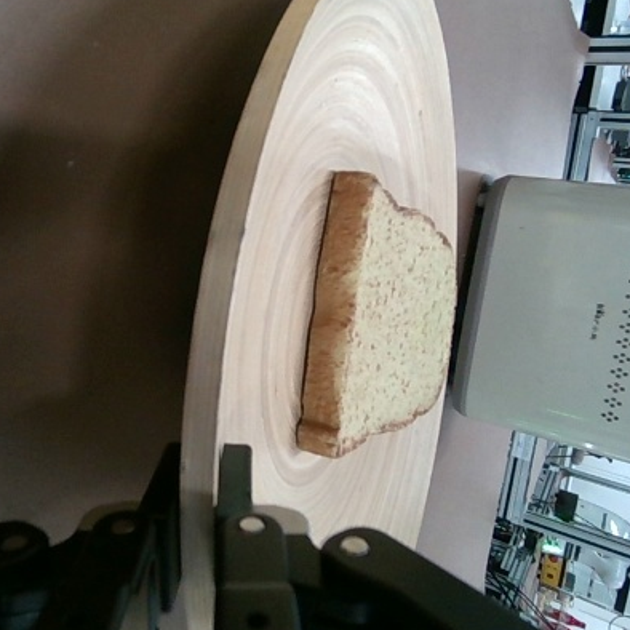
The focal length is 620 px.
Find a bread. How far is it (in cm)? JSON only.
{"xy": [378, 350], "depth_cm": 27.5}
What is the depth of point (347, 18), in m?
0.220
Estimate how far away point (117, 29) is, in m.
0.173
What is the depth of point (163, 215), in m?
0.204
